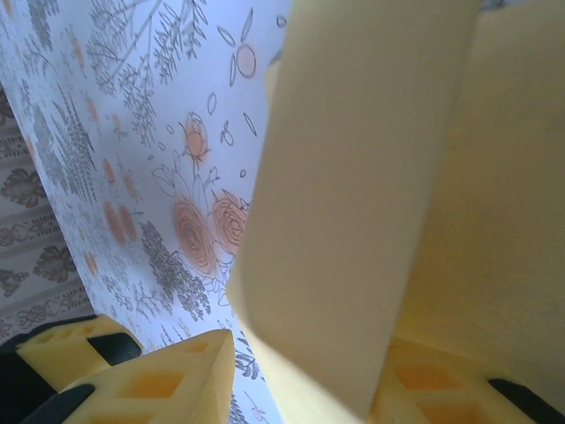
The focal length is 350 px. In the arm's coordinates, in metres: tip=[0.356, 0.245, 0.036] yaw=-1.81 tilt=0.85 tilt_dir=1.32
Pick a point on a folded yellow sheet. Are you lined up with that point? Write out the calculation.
Folded yellow sheet: at (353, 177)
Going straight down, the gripper lands at: (289, 343)
Error right in the picture ≈ 0.009 m
Error up in the picture ≈ 0.047 m
Picture right, in the arm's axes = (cos(yaw), sin(yaw)) = (cos(-1.81), sin(-1.81)) = (-0.237, -0.972)
Picture up, in the arm's axes = (-sin(yaw), cos(yaw)) = (0.972, -0.237)
Move = error right * picture right + error up * picture up = 0.009 * (-0.237, -0.972) + 0.047 * (0.972, -0.237) = (0.044, -0.020) m
New position = tip + move = (0.356, 0.245) + (0.044, -0.020) = (0.400, 0.225) m
Distance to move = sqrt(0.044^2 + (-0.020)^2) = 0.048 m
Lined up (within 0.02 m)? 0.048 >= 0.02, so no
